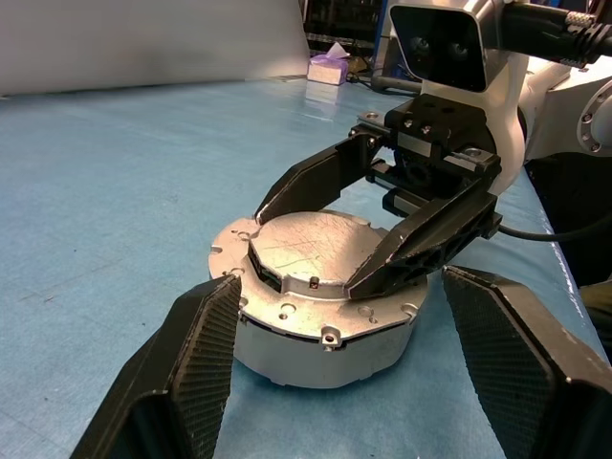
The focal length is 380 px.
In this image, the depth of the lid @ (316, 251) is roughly 0.151 metres.
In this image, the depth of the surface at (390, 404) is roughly 0.149 metres.
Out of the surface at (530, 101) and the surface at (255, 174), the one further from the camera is the surface at (255, 174).
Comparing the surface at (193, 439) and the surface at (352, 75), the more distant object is the surface at (352, 75).
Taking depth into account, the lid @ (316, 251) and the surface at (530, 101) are 0.141 metres apart.
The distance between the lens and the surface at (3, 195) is 0.259 metres.
